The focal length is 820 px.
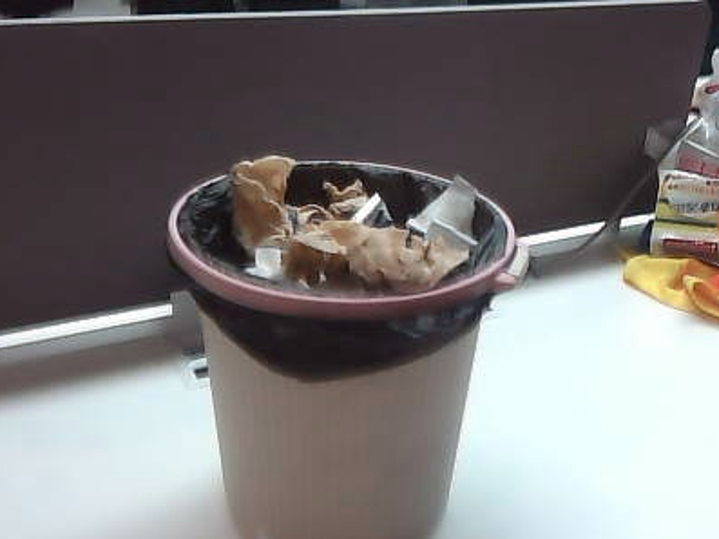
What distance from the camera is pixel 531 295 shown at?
105.5cm

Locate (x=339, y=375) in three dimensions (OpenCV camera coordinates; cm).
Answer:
(-1.3, 6.8, 52.9)

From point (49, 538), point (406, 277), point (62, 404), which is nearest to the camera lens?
point (406, 277)

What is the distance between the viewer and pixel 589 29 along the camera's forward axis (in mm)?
1039

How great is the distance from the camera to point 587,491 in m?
0.727

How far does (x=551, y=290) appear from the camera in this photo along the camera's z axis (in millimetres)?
1067

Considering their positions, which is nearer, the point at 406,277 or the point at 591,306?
the point at 406,277

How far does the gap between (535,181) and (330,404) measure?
0.657 metres

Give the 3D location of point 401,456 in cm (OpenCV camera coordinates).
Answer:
(3.0, 13.4, 58.8)

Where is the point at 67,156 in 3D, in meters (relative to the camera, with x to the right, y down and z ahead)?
(-0.288, -0.112, 0.839)

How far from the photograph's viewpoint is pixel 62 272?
89.0 centimetres

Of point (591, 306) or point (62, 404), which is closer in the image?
point (62, 404)

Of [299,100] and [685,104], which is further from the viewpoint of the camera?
[685,104]

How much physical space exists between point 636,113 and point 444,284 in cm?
73.8

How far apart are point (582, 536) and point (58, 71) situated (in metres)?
0.634

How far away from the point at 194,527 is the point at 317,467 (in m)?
0.160

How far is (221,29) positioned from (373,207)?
1.090 ft

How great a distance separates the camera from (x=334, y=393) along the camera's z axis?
0.544 meters

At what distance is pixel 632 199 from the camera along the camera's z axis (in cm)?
121.0

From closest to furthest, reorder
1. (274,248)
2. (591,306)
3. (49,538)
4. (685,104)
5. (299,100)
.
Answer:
(274,248) < (49,538) < (299,100) < (591,306) < (685,104)

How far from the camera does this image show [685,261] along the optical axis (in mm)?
1077

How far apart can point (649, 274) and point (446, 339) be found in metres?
0.657

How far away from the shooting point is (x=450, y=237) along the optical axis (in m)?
0.603
